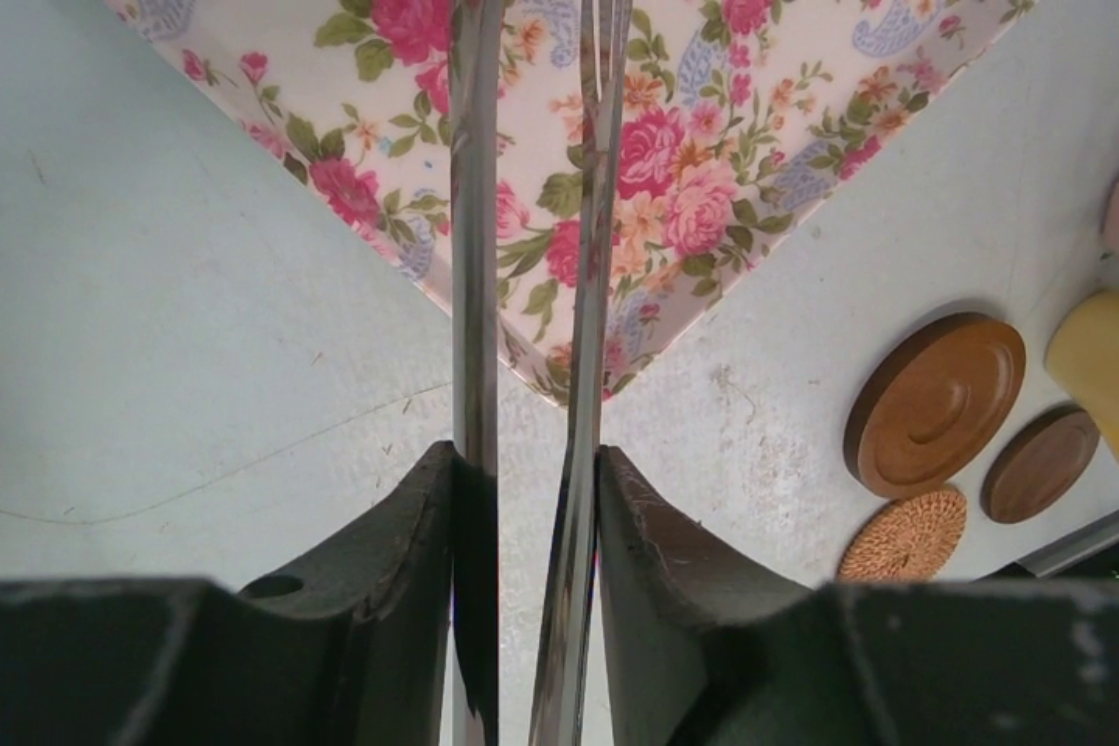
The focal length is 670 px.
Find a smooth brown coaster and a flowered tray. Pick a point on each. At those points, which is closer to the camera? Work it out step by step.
Smooth brown coaster: pixel (933, 404), depth ≈ 35.1 cm
Flowered tray: pixel (777, 84), depth ≈ 23.3 cm
Comparison: 23.3 < 35.1
Closer to the camera: flowered tray
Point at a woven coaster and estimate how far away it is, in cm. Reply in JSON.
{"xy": [906, 543], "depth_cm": 41.1}
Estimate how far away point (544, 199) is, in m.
0.223
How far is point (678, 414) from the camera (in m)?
0.297
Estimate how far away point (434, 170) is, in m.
0.206
